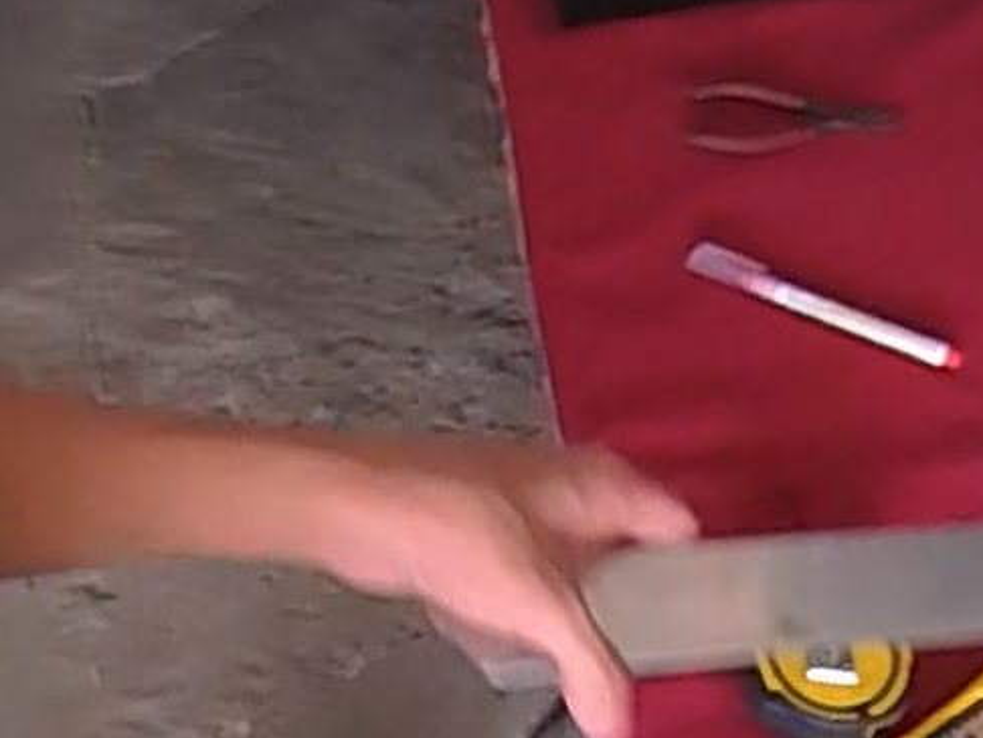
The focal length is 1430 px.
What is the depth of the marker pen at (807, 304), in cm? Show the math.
Edges: (688, 252), (961, 367)
Real span parallel to the image plane ≈ 14.8 cm
Apparent span = √((961 − 688)² + (367 − 252)²) = 296 px
Depth = focal length × real span ÷ apparent span = 1430 × 14.8 ÷ 296 = 71.5 cm
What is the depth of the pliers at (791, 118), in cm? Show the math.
Edges: (685, 100), (895, 121)
Real span parallel to the image plane ≈ 11.5 cm
Apparent span = √((895 − 685)² + (121 − 100)²) = 211 px
Depth = focal length × real span ÷ apparent span = 1430 × 11.5 ÷ 211 = 77.9 cm
